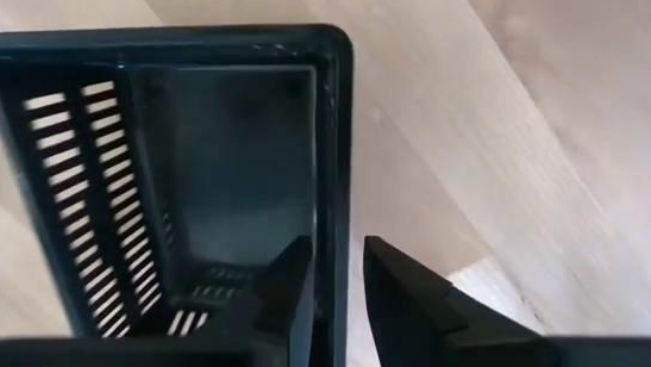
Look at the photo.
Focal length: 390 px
What's the depth to the spot at (599, 4)? Roughly is fine.
=> roughly 12 cm
Tell me the distance from the viewpoint to the spot at (623, 166). Roughly is fine.
=> roughly 14 cm
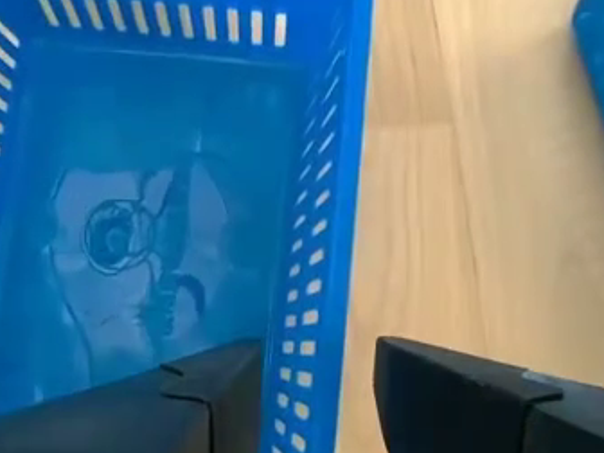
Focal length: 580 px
What's the depth to the spot at (572, 137)? Roughly is fine.
=> roughly 20 cm
Tell me the distance from the viewpoint to the spot at (263, 33). Roughly is fine.
=> roughly 18 cm
